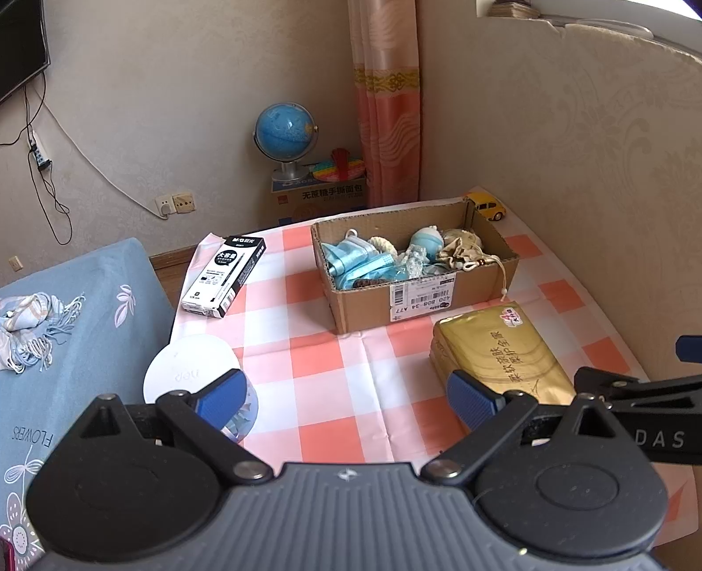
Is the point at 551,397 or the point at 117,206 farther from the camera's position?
the point at 117,206

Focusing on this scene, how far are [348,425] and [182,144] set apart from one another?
4.018ft

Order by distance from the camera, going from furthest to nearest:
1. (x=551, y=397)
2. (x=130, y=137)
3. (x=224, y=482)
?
(x=130, y=137) → (x=551, y=397) → (x=224, y=482)

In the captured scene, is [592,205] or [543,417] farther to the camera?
[592,205]

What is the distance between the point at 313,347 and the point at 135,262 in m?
0.664

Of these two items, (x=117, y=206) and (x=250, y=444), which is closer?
(x=250, y=444)

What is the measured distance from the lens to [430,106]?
773 millimetres

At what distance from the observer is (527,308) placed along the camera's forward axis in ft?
1.213

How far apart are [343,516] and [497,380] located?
23.4 centimetres

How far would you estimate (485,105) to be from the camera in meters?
0.538

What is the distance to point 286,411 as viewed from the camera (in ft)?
0.990

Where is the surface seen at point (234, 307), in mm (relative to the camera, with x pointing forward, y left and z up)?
(417, 154, -28)

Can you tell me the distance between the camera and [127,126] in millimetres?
947

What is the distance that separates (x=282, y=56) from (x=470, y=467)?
127.2 cm

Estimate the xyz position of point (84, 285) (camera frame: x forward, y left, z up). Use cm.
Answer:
(60.6, 64.8, 0.4)

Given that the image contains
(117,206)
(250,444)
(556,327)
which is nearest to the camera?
(250,444)

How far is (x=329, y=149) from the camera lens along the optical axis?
1233 millimetres

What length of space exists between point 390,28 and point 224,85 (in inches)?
25.83

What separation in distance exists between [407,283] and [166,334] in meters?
0.809

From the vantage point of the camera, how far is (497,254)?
39.1cm

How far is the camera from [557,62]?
31.8 centimetres

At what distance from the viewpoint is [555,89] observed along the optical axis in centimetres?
34.5

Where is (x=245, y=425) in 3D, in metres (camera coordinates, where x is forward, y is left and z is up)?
(0.278, 0.099, -0.131)
